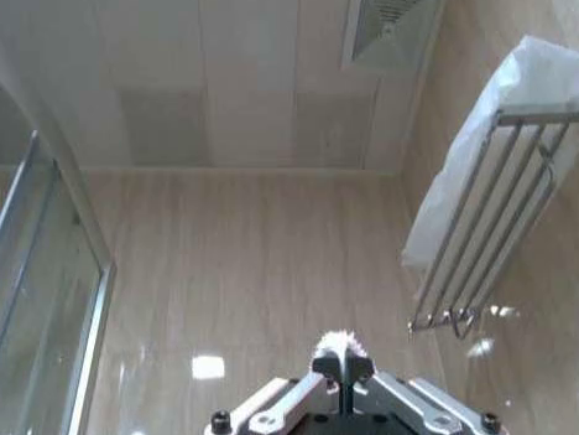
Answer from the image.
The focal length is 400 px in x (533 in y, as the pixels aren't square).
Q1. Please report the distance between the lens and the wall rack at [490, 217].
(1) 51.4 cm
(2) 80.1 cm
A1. 2

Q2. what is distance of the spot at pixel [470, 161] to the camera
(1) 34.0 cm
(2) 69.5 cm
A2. 2

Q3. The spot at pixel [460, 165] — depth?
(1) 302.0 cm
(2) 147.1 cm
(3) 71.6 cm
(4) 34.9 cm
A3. 3

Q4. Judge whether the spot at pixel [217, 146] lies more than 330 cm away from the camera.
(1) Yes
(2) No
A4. 2

